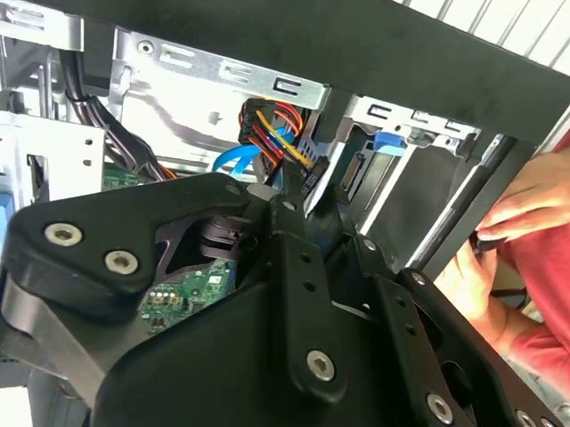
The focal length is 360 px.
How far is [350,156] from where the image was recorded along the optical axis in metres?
0.201

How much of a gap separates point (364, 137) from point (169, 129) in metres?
0.197

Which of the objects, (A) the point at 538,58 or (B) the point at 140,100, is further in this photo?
(A) the point at 538,58

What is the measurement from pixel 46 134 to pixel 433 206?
0.218 meters

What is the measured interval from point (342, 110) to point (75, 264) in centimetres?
12.7

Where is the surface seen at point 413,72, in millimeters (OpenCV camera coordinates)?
(56, -60, 151)

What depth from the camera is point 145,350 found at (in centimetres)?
5.9

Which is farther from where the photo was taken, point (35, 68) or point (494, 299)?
point (494, 299)

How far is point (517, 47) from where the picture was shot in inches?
13.90

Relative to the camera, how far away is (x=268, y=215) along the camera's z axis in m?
0.116

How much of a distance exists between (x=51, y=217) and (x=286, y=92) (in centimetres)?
10.4

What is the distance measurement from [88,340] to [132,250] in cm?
1.8

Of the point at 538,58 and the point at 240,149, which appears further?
the point at 538,58

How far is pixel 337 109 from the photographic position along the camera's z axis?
0.518 ft

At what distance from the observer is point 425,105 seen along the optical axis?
0.162 m

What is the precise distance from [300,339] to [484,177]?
18.6cm

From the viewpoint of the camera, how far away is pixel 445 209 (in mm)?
219

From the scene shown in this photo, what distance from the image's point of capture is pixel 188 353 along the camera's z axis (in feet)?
0.202

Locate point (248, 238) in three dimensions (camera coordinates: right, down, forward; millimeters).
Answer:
(-11, 9, 113)

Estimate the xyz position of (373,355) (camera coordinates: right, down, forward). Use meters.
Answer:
(0.021, 0.033, 0.080)

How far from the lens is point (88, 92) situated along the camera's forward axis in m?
0.128

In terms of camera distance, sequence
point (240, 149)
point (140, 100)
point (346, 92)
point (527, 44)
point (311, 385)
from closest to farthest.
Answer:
point (311, 385) < point (346, 92) < point (240, 149) < point (140, 100) < point (527, 44)

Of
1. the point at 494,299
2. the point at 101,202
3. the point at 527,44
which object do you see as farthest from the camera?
the point at 494,299
